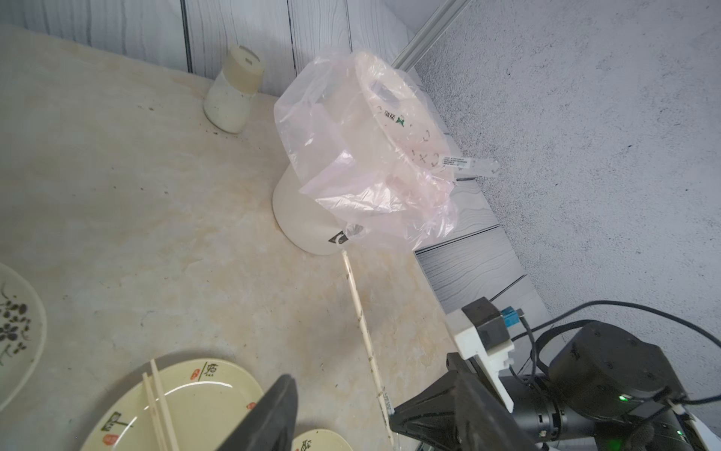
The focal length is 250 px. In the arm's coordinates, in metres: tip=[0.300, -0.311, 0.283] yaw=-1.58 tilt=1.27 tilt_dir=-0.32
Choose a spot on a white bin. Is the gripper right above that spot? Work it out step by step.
White bin: pixel (299, 218)
Where the gripper would land: (183, 425)
Error right in the image ≈ 0.045 m
Error up in the image ≈ 0.237 m
Image right, in the arm's axes = (cos(yaw), sin(yaw)) = (cos(-1.58), sin(-1.58)) = (-0.009, -1.000)
Image up, in the arm's axes = (-sin(yaw), cos(yaw)) = (1.000, -0.009)
Move = error right × image right + error up × image up = 0.045 × (-0.009, -1.000) + 0.237 × (1.000, -0.009) = (0.237, -0.047) m
Goal = tip + move = (0.300, -0.311) + (0.237, -0.047) = (0.537, -0.358) m
Distance to move = √(0.237² + (-0.047)²) = 0.242 m
Lined up (within 0.02 m)? 0.242 ≥ 0.02, so no
